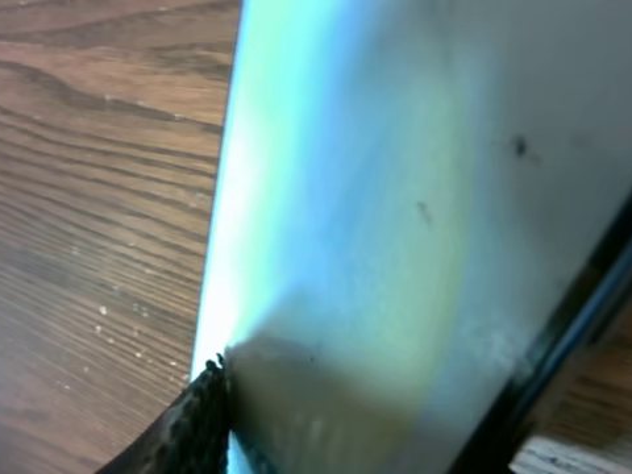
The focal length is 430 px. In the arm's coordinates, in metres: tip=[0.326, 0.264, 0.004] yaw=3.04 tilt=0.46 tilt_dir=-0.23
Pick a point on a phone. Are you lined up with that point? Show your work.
Phone: at (482, 145)
Going straight down, the gripper lands at: (318, 391)
Error right in the picture ≈ 0.027 m
Error up in the picture ≈ 0.057 m
Picture right, in the arm's axes = (cos(yaw), sin(yaw)) = (cos(3.04), sin(3.04)) = (-0.995, 0.101)
Picture up, in the arm's axes = (-sin(yaw), cos(yaw)) = (-0.101, -0.995)
Move = error right × picture right + error up × picture up = 0.027 × (-0.995, 0.101) + 0.057 × (-0.101, -0.995) = (-0.033, -0.054) m
New position = tip + move = (0.326, 0.264) + (-0.033, -0.054) = (0.293, 0.210) m
Distance to move = √((-0.033)² + (-0.054)²) = 0.063 m
Lined up (within 0.02 m)? 0.063 ≥ 0.02, so no
